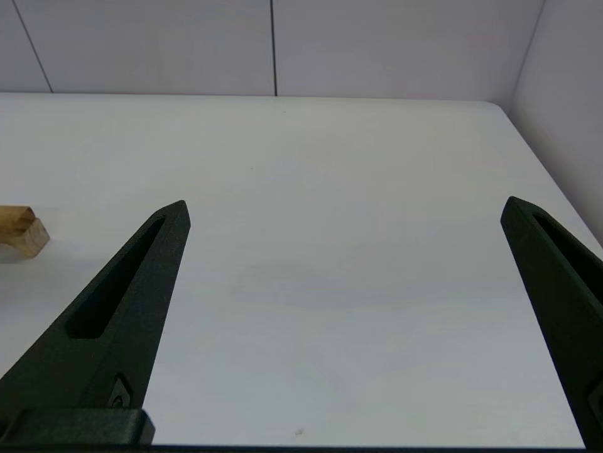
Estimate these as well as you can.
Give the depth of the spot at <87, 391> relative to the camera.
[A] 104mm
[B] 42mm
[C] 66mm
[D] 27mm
C
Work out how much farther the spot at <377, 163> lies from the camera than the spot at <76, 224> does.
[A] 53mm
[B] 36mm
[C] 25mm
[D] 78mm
D
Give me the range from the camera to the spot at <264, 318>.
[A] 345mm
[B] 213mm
A
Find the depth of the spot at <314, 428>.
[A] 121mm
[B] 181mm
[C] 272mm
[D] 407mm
C
